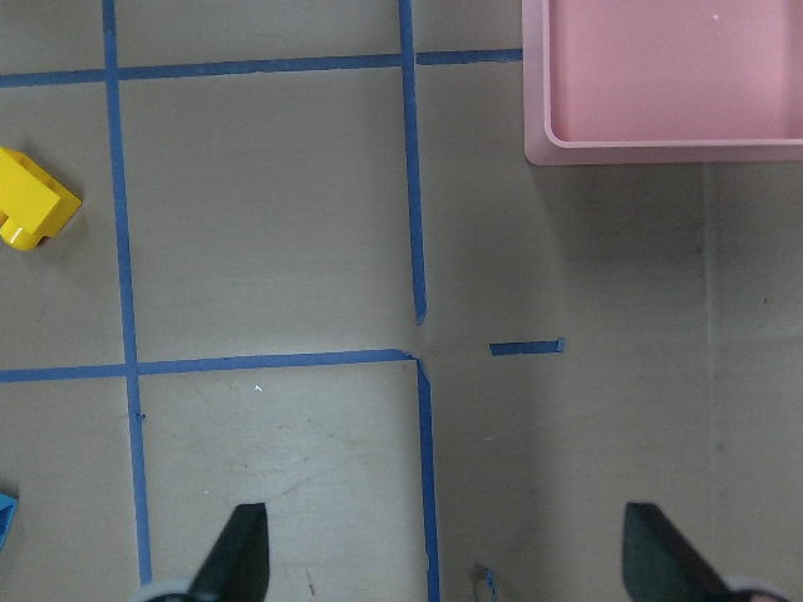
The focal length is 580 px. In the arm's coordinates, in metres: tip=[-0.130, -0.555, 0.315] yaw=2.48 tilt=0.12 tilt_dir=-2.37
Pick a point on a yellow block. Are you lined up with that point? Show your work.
Yellow block: pixel (38, 206)
Going straight down, the gripper lands at: (417, 375)
Gap right in the picture ~ -0.287 m
Gap up in the picture ~ 0.140 m
Picture right, in the arm's axes = (cos(yaw), sin(yaw)) = (cos(2.48), sin(2.48)) = (-0.789, 0.614)
Picture up, in the arm's axes = (-sin(yaw), cos(yaw)) = (-0.614, -0.789)
Move = gap right * picture right + gap up * picture up = -0.287 * (-0.789, 0.614) + 0.140 * (-0.614, -0.789) = (0.140, -0.287) m
Target = tip + move = (-0.130, -0.555) + (0.140, -0.287) = (0.010, -0.842) m
Distance to move = sqrt(0.140**2 + (-0.287)**2) = 0.319 m
Lined up (within 0.02 m)? 0.319 >= 0.02, so no
